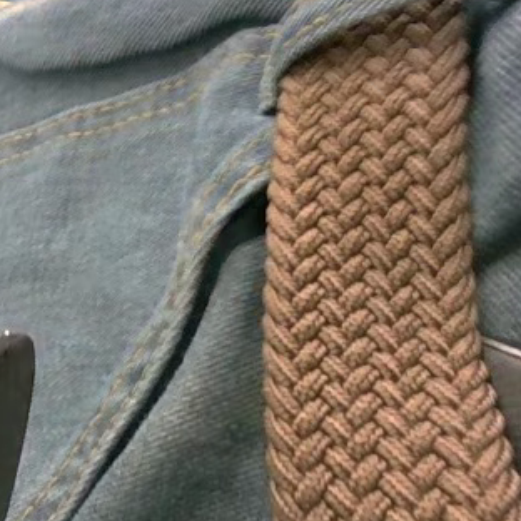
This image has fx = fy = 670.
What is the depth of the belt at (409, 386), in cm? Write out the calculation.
Real size ≈ 3.0 cm
Edges: (266, 411), (488, 373)
Size in pixels = √((488 − 266)² + (411 − 373)²) = 225 px
Distance = focal length × real size ÷ size in pixels = 670 × 3.0 ÷ 225 = 8.9 cm
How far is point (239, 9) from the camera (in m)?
0.144
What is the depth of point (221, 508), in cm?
10.9
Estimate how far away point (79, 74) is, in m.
0.179
